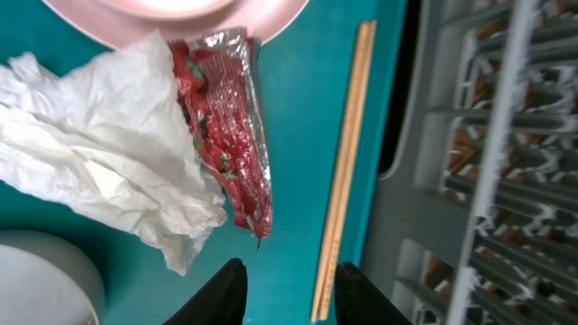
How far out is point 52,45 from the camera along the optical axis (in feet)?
0.616

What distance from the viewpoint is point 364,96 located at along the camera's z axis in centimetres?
23.6

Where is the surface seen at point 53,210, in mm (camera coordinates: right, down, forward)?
(-155, 32, 203)

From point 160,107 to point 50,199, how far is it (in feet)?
0.274

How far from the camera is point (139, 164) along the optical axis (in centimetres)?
18.2

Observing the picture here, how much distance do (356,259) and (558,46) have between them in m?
0.193

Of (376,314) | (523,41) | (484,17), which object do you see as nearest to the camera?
(376,314)

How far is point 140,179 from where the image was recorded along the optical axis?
0.604ft

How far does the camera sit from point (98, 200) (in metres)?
0.190

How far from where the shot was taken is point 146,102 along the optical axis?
0.174m

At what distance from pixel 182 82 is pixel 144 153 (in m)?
0.050

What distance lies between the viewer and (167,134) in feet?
0.612

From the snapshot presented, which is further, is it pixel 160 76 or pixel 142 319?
pixel 142 319

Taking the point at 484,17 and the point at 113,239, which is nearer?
the point at 484,17

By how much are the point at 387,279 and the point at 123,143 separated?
0.654 ft

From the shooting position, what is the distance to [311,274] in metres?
0.256

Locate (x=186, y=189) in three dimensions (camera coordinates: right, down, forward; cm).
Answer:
(-6.4, 1.7, 19.6)

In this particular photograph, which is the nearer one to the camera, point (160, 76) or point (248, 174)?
point (160, 76)

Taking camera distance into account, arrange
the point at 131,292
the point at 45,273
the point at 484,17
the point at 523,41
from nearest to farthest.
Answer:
the point at 523,41, the point at 484,17, the point at 45,273, the point at 131,292

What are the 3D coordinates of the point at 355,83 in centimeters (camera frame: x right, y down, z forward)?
(5.0, -5.9, 23.4)

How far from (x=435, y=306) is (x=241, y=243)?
0.138 meters

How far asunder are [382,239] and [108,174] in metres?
0.192

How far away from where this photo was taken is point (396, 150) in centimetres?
22.4
